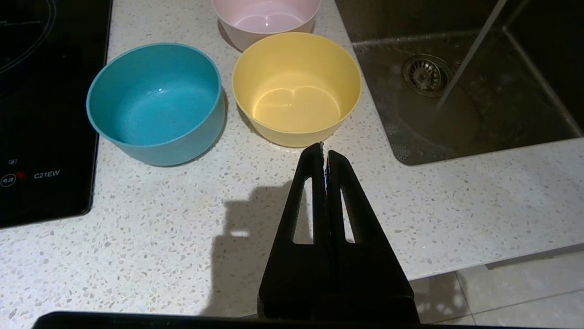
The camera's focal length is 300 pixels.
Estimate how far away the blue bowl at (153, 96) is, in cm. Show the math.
Real size ≈ 11.6 cm
Edge pixels: (145, 45), (166, 166)
Size in pixels = sqrt((166 - 145)^2 + (166 - 45)^2) = 123 px
Distance = focal length * real size / size in pixels = 300 * 11.6 / 123 = 28.3 cm
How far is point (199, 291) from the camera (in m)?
0.23
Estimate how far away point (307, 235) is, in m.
0.26
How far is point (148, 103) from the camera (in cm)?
29.7
